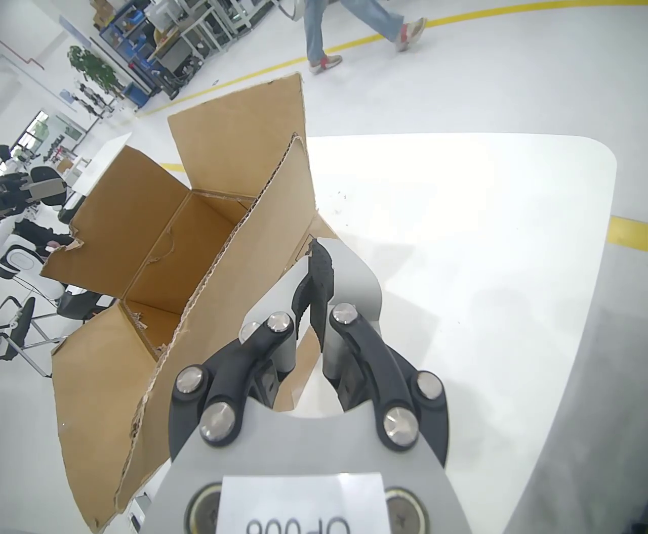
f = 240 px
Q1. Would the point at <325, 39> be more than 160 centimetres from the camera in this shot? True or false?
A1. True

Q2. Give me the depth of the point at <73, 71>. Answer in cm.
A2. 438.6 centimetres

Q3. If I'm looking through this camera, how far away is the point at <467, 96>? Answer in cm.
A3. 117.9 centimetres

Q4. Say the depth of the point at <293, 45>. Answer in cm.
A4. 264.3 centimetres

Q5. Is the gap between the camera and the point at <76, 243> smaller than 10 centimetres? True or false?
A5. False

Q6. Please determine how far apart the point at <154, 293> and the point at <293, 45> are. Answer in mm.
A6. 3308 millimetres

